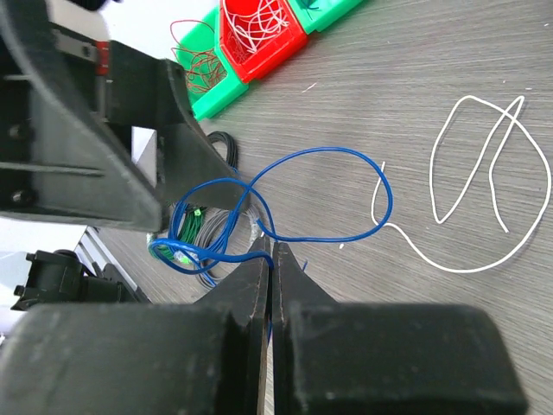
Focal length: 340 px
- depth of the spot at pixel 127,28
Use cm.
- It's 73 cm away.
- How far off is the spot at pixel 464,226 from whoever took this picture? Use cm.
- 27 cm.
- The spot at pixel 346,150 from the spot at pixel 127,28, distance? Use cm.
- I'd say 63 cm.
- Say the depth of the spot at pixel 330,129. Use cm.
- Somewhere near 40 cm.
- Check whether the distance from the camera to the spot at pixel 212,277 exceeds 19 cm. (Y/N)
- Y
